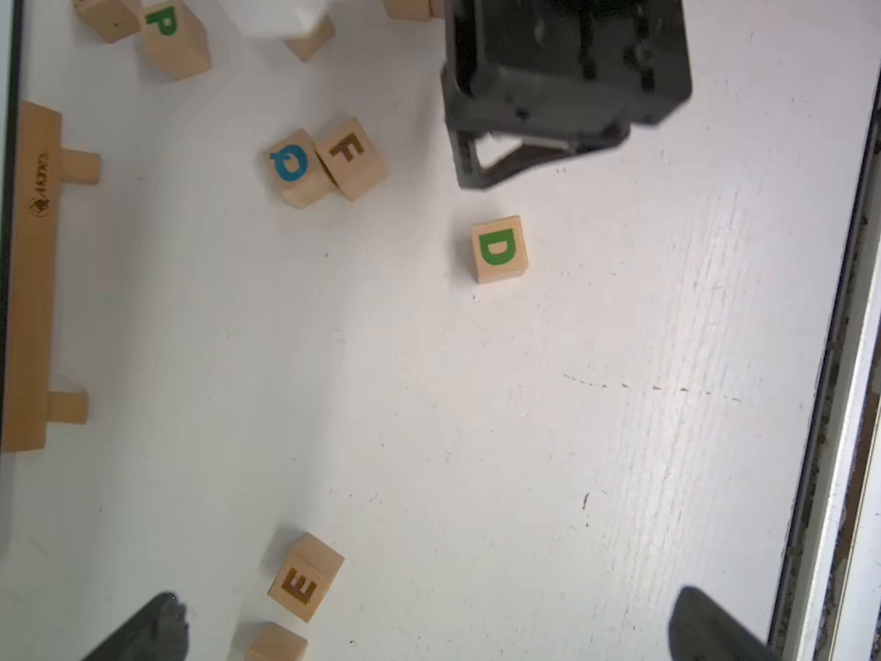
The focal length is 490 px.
(1) How does the arm need to move the fingertips, in the gripper frame, to reach the wooden stand seen at column 49, row 164, in cm?
Solution: Left: 22.9 cm; up: 4.3 cm; forward: 24.4 cm.
